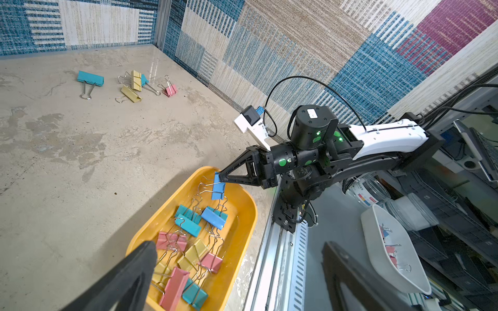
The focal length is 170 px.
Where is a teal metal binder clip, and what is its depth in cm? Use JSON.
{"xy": [92, 79], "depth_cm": 44.8}
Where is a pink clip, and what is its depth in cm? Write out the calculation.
Position in the image: (211, 261)
Opposite edges: (203, 257), (220, 267)
Size in pixels = sqrt((220 - 203)^2 + (267 - 257)^2) = 20 px
True size: about 3.5 cm
Depth = focal length * true size / size in pixels = 170 * 3.5 / 20 = 29.8 cm
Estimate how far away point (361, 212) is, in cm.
69.8
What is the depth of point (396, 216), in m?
0.67
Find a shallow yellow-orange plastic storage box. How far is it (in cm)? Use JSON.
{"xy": [237, 230], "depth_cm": 39.0}
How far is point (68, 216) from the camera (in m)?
0.28
